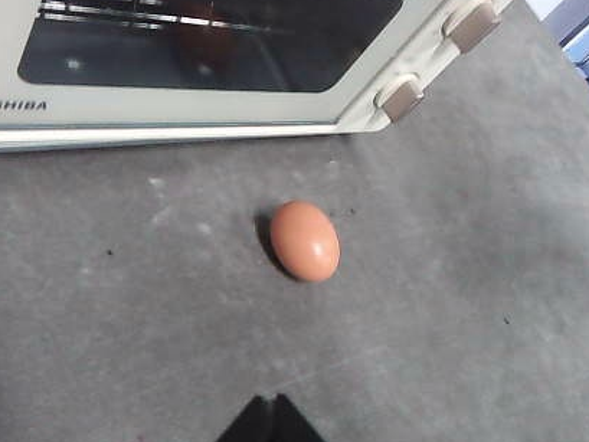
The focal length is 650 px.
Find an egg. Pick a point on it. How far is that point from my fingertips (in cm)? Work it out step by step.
Where the fingertips would meet: pixel (276, 412), depth ≈ 12.3 cm
Egg: pixel (304, 241), depth ≈ 43.9 cm
Ahead = object depth - fingertip depth = 43.9 - 12.3 = 31.6 cm
Right of the fingertips ≈ 2.1 cm
Down from the fingertips ≈ -4.0 cm
Distance = √(ahead² + right² + down²) = √(31.6² + 2.1² + (-4.0)²) = 31.9 cm
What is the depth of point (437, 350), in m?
0.495
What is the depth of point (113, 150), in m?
0.428
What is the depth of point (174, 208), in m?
0.431
